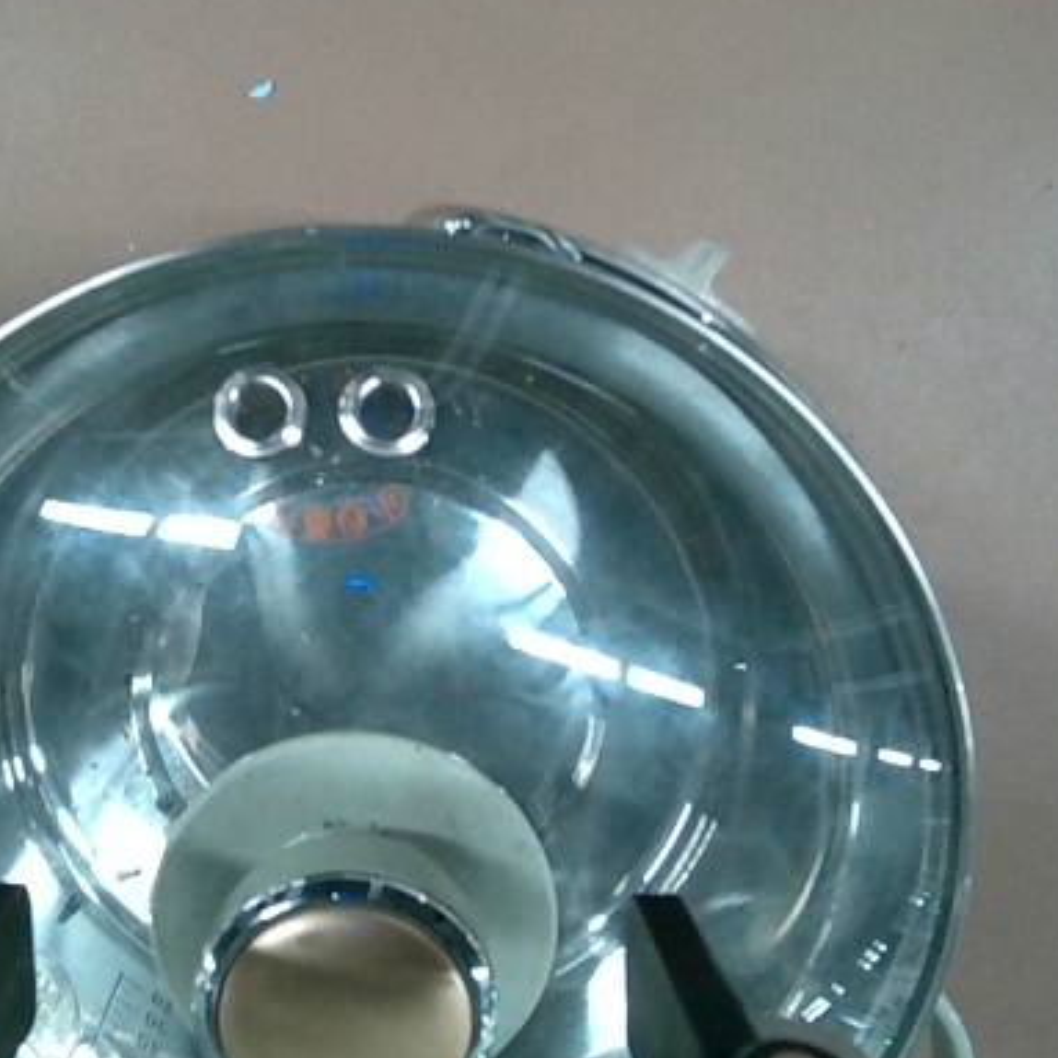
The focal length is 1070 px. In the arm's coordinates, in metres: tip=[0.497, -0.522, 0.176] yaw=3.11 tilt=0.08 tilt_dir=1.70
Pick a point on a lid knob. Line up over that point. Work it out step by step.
Lid knob: pixel (349, 993)
Spot straight below the gripper: (330, 955)
Gap right in the image ≈ 0.003 m
Gap up in the image ≈ 0.002 m
Image right, in the arm's axes = (cos(yaw), sin(yaw)) = (cos(3.11), sin(3.11)) = (-1.000, 0.032)
Image up, in the arm's axes = (-sin(yaw), cos(yaw)) = (-0.032, -1.000)
Move = gap right × image right + gap up × image up = 0.003 × (-1.000, 0.032) + 0.002 × (-0.032, -1.000) = (-0.003, -0.002) m
Goal = tip + move = (0.497, -0.522) + (-0.003, -0.002) = (0.494, -0.524) m
Distance to move = √((-0.003)² + (-0.002)²) = 0.004 m
Lined up before moving (within 0.02 m)? 0.004 < 0.02, so yes
